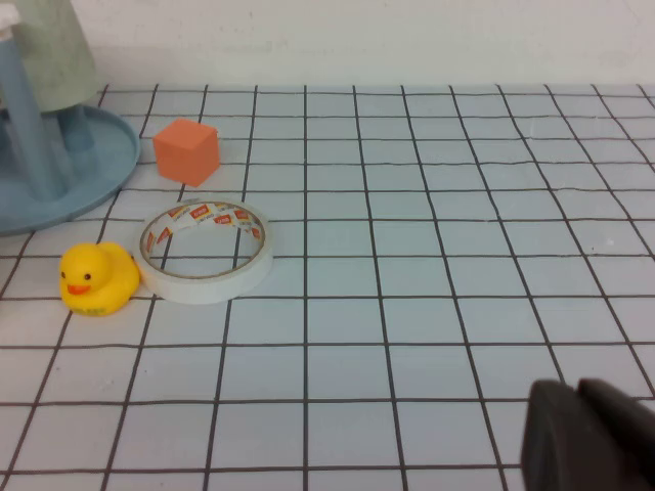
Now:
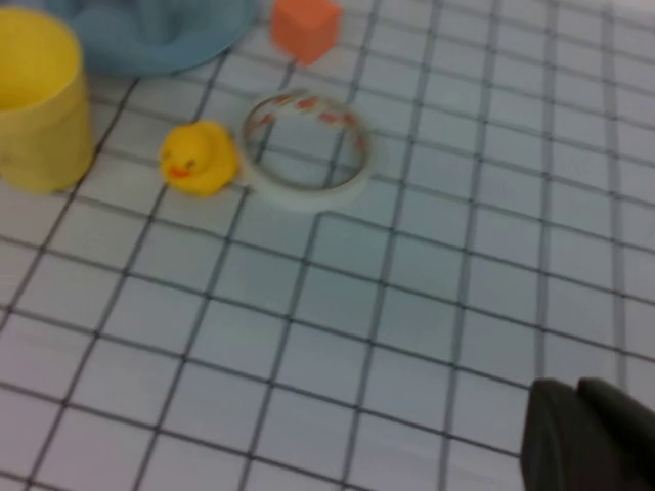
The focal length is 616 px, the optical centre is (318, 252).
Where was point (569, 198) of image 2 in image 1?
[465, 233]
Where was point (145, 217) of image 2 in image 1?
[52, 348]
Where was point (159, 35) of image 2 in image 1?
[49, 190]
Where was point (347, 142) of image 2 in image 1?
[246, 236]
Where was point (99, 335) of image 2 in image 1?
[12, 471]
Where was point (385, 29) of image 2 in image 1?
[263, 143]
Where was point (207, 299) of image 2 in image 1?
[125, 406]
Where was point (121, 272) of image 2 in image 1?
[31, 405]
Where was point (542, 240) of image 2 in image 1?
[451, 272]
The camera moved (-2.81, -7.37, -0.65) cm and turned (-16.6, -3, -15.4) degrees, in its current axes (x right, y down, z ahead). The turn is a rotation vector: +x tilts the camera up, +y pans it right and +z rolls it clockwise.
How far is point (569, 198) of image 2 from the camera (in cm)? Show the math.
Match in image 1: (465, 233)
Lens distortion: small
Corrected for the turn = (465, 233) rotated by (16.6, 3, 15.4) degrees = (531, 96)
Parallax in y = 96 - 198 = -102 px
Pixels from centre = 96 - 252 = -156 px
Depth = (focal length · move down - pixels from centre · move ahead) / parallax = (616 · (-7.37) - (-156) · (-0.65)) / (-102) = (-4539.92 - 101.4) / (-102) = -4641.32 / (-102) = 45.5 cm
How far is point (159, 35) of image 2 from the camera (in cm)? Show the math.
Match in image 1: (49, 190)
Lens distortion: small
Corrected for the turn = (49, 190) rotated by (16.6, 3, 15.4) degrees = (116, -68)
Parallax in y = -68 - 35 = -103 px
Pixels from centre = -68 - 252 = -320 px
Depth = (focal length · move down - pixels from centre · move ahead) / parallax = (616 · (-7.37) - (-320) · (-0.65)) / (-103) = (-4539.92 - 208) / (-103) = -4747.92 / (-103) = 46.1 cm
